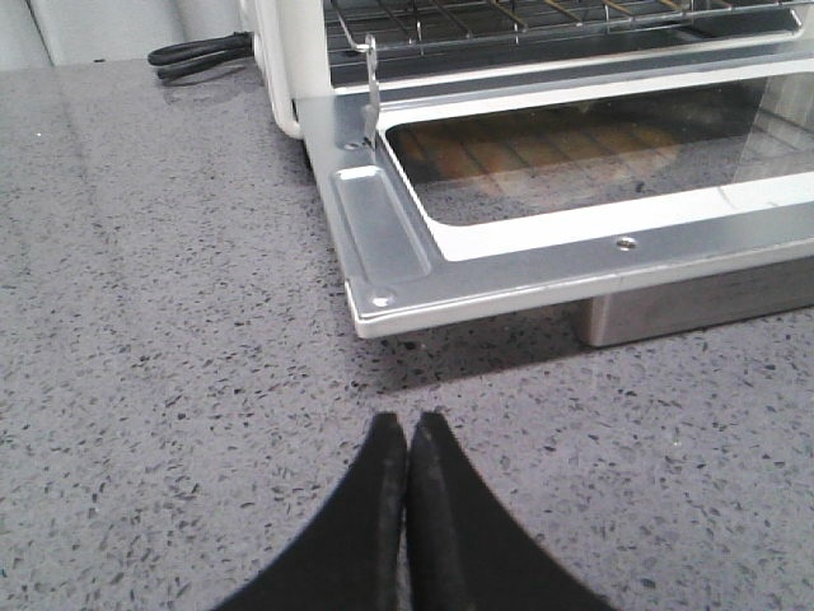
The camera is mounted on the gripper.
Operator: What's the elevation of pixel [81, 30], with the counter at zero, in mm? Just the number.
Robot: 25
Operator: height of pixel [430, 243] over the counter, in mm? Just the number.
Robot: 35
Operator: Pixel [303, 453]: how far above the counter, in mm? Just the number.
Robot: 0
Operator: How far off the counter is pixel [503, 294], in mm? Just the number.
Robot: 34
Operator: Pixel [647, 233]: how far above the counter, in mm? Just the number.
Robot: 33
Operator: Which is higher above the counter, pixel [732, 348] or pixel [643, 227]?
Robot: pixel [643, 227]
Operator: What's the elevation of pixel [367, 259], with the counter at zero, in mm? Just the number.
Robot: 36
